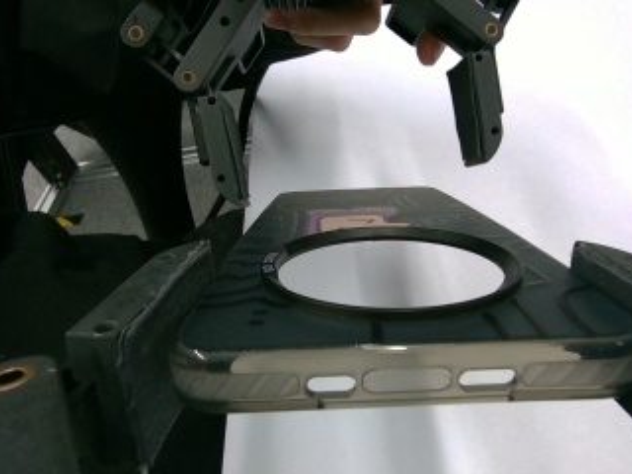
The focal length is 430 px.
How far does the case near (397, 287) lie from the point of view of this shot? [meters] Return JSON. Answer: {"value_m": 0.237}
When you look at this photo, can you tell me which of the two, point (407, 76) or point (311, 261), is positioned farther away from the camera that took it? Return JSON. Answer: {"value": "point (407, 76)"}
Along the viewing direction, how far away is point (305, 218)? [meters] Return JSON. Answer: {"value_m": 0.154}
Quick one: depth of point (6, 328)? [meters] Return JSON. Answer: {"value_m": 0.251}
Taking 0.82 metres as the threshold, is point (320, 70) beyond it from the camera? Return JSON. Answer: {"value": false}
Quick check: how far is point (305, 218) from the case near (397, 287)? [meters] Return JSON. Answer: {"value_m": 0.103}
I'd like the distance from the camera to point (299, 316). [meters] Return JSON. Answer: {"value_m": 0.077}
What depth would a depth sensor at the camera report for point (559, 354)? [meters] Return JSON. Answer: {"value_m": 0.066}
